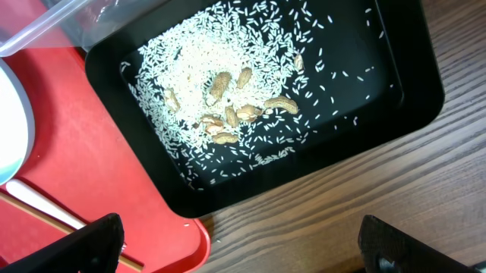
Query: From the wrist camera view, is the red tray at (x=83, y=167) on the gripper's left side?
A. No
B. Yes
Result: B
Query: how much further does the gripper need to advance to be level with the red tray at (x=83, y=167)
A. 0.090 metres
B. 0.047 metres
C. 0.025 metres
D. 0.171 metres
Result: D
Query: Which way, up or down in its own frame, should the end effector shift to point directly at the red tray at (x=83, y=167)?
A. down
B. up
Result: A
